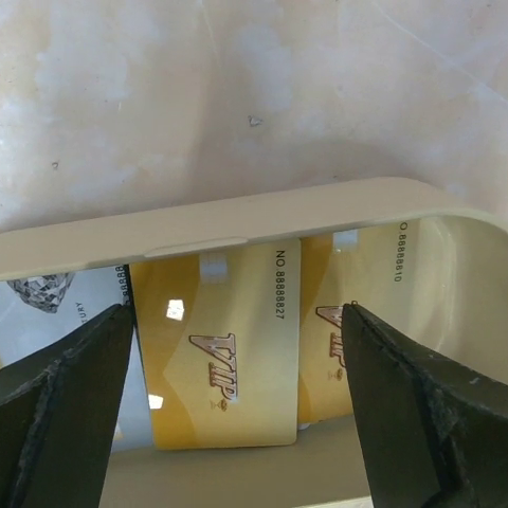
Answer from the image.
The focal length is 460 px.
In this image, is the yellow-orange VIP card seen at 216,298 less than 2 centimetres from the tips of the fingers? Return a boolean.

true

